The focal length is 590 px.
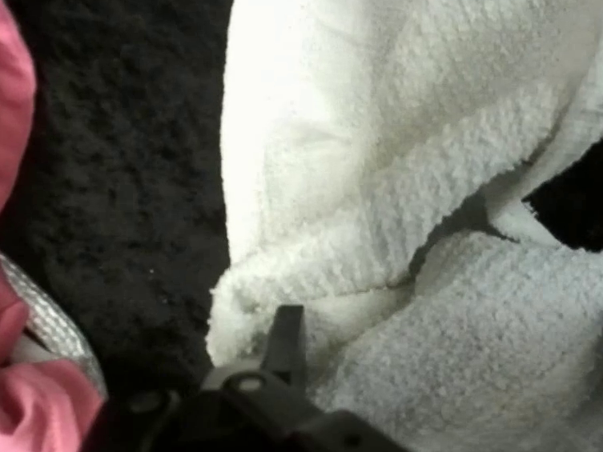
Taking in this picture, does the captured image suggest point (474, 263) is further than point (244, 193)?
No

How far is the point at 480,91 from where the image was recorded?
0.155 metres

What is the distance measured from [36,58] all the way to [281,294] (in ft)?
0.414

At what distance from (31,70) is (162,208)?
0.062 m

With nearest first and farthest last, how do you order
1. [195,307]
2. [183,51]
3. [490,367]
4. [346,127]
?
[490,367] → [346,127] → [183,51] → [195,307]

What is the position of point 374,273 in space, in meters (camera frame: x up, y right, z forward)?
(-0.013, 0.020, 0.157)

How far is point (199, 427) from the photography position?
4.36 inches

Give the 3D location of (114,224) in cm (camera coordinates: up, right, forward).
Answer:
(0.0, -6.9, 22.5)

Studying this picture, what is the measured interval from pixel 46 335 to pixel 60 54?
0.339ft

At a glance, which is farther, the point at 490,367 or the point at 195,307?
the point at 195,307

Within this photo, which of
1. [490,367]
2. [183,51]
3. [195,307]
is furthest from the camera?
[195,307]

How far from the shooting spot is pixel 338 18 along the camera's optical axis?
0.175 m

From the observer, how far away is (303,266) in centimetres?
15.9

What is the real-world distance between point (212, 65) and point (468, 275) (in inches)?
4.46

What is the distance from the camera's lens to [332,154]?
0.178 metres

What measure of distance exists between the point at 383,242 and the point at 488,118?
1.64 inches

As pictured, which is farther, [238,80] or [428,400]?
[238,80]

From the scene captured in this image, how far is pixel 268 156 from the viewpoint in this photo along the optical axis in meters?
0.183

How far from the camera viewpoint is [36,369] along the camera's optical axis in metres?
0.199

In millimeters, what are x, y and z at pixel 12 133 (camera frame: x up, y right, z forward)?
(33, -102, 219)

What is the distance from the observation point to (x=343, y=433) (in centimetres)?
9.1

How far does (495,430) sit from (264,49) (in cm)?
12.8

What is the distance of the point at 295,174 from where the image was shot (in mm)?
180
